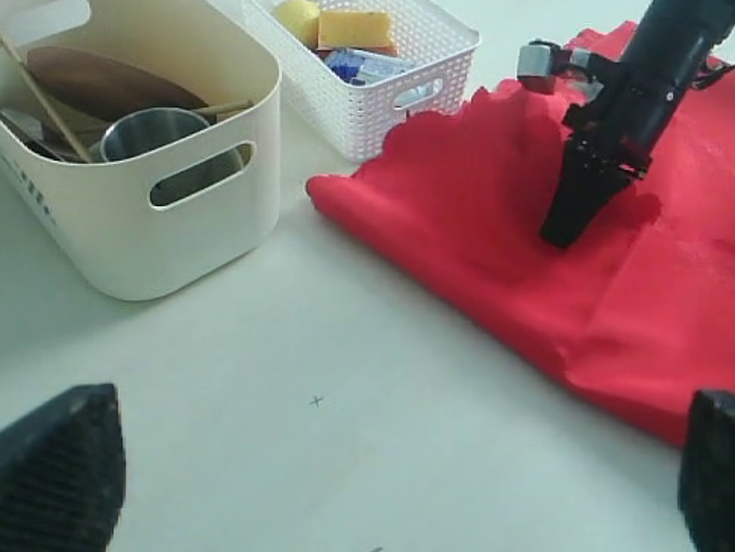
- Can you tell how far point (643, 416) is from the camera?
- About 486 millimeters
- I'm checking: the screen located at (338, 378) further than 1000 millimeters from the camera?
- I can't tell, because I don't see any screen.
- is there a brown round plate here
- Yes
